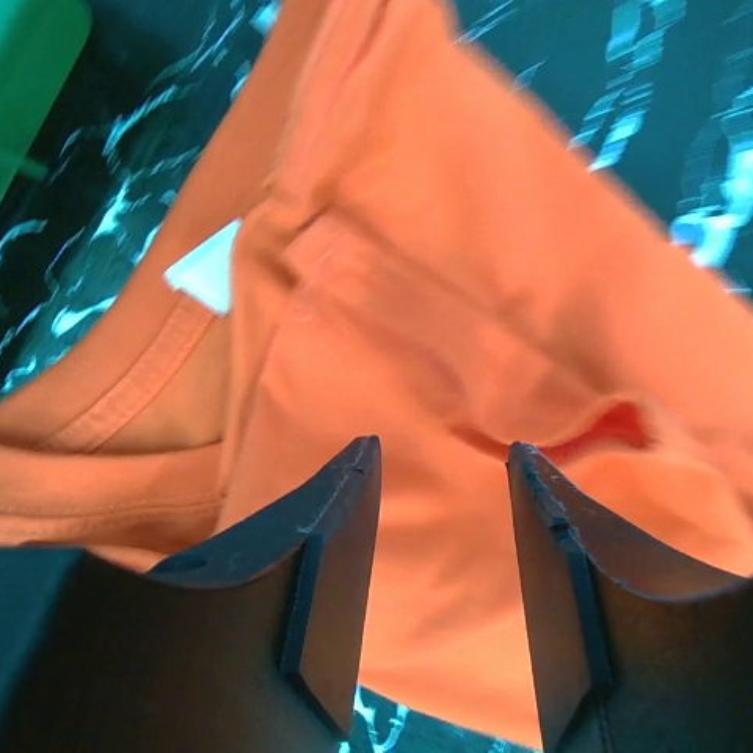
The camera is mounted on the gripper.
- Where would the green bin at x=13, y=47 land, bottom or top, once the image is given a quarter-turn counterclockwise?
- Bottom.
- If the wrist turned the camera toward the green bin at x=13, y=47, would it be turning left or right?
- Left.
